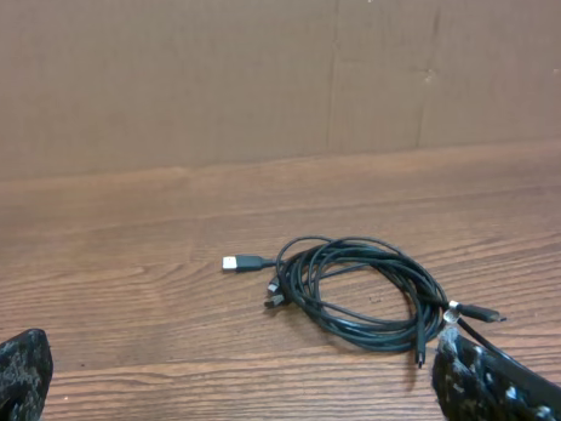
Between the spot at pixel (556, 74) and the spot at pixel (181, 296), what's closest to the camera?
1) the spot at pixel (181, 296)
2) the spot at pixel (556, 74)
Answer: 1)
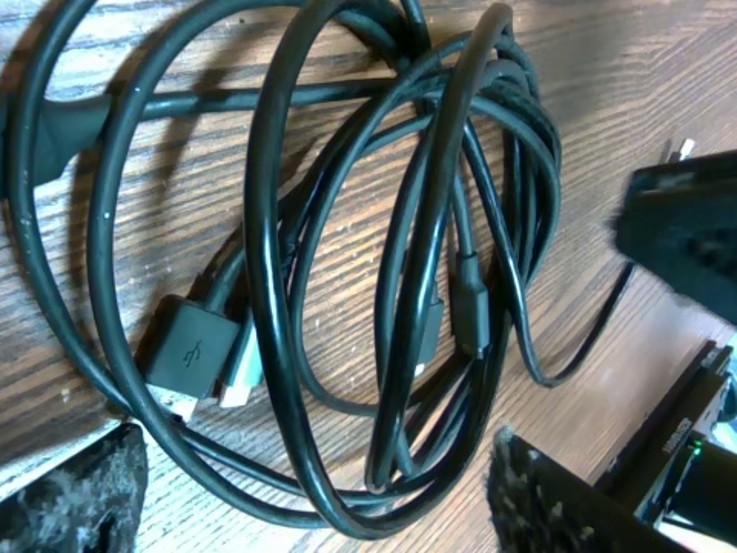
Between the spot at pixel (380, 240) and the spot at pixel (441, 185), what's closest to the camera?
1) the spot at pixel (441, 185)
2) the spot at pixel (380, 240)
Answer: 1)
